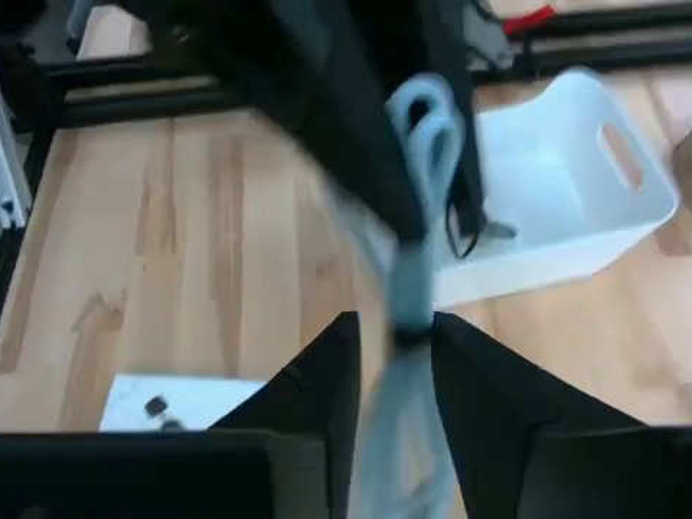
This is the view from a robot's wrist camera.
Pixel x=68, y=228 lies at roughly forty centimetres from the camera.
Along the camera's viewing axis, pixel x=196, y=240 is thirty-nine centimetres out.
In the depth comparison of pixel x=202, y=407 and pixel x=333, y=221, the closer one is pixel x=202, y=407.
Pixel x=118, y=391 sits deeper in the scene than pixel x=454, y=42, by twenty-one centimetres.
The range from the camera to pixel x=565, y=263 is thirty-one centimetres.
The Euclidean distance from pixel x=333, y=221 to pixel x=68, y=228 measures twenty-two centimetres.
